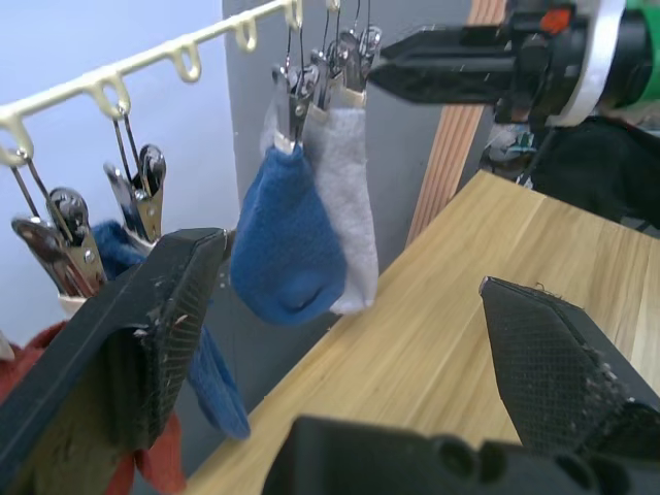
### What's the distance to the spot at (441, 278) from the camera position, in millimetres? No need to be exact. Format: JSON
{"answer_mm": 454}

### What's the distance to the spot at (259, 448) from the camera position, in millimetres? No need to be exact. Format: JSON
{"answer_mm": 307}

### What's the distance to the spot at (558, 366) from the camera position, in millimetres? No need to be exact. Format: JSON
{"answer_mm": 77}

